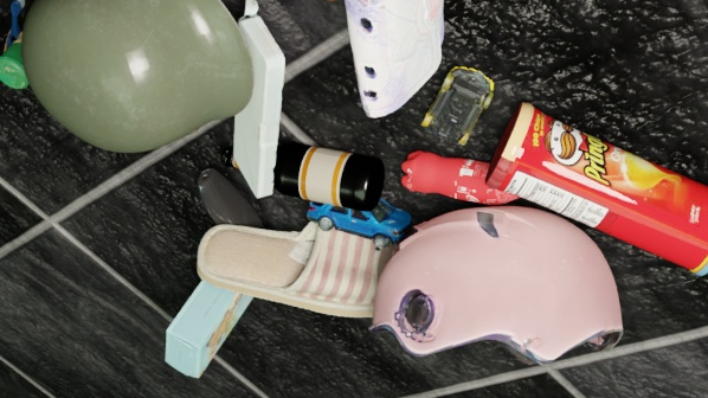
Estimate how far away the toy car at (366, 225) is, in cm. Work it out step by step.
Edge pixels: (309, 203), (404, 235)
Physical size ≈ 11.1 cm
Size in the image = √((404 - 309)² + (235 - 203)²) = 100 px
Focal length ≈ 1090 px
Distance from the camera = focal length · physical size / size in the image = 1090 · 11.1 / 100 = 121.0 cm
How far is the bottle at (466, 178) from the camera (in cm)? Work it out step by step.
Edge pixels: (400, 178), (518, 198)
Physical size ≈ 12.1 cm
Size in the image = √((518 - 400)² + (198 - 178)²) = 120 px
Distance from the camera = focal length · physical size / size in the image = 1090 · 12.1 / 120 = 109.9 cm
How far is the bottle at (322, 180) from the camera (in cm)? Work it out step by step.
Edge pixels: (274, 165), (384, 187)
Physical size ≈ 12.3 cm
Size in the image = √((384 - 274)² + (187 - 165)²) = 112 px
Distance from the camera = focal length · physical size / size in the image = 1090 · 12.3 / 112 = 119.7 cm
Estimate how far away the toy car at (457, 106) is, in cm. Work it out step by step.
Edge pixels: (479, 70), (442, 138)
Physical size ≈ 7.4 cm
Size in the image = √((479 - 442)² + (138 - 70)²) = 77 px
Distance from the camera = focal length · physical size / size in the image = 1090 · 7.4 / 77 = 104.8 cm
